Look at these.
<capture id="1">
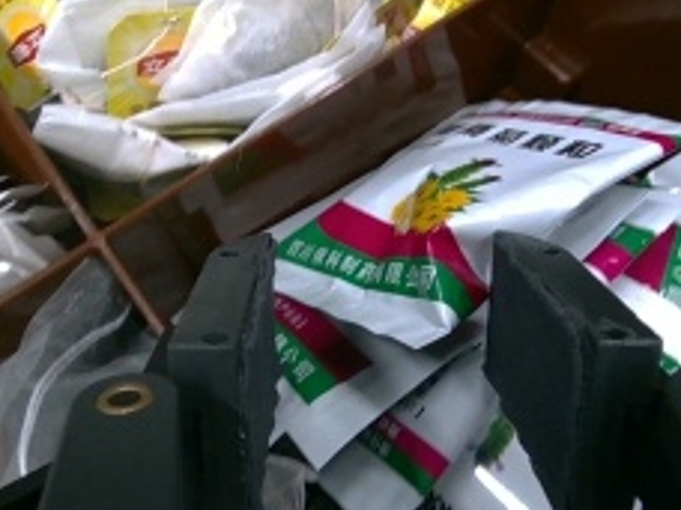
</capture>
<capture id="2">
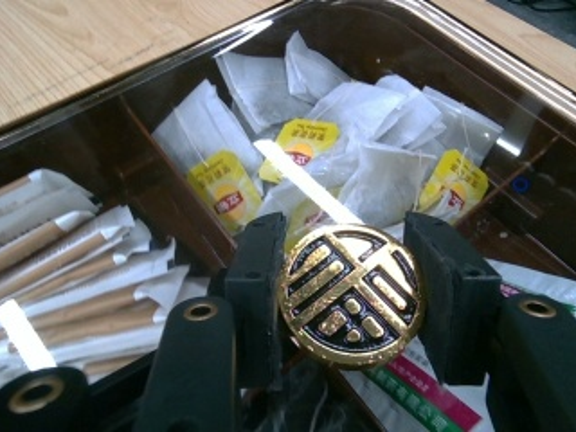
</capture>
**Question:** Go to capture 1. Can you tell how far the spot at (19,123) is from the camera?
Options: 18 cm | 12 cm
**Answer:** 12 cm

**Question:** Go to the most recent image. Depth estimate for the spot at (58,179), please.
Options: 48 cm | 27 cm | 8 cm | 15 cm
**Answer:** 15 cm

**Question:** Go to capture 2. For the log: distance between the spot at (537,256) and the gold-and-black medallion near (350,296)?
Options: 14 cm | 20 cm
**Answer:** 14 cm

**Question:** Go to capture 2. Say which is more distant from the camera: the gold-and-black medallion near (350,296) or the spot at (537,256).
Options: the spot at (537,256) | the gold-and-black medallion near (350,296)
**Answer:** the spot at (537,256)

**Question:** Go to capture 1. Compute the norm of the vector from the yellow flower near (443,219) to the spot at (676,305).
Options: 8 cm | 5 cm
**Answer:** 5 cm

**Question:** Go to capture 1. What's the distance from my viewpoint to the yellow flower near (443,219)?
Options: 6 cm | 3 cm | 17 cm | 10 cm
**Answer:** 10 cm

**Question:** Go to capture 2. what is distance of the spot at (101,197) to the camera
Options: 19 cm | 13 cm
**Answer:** 19 cm

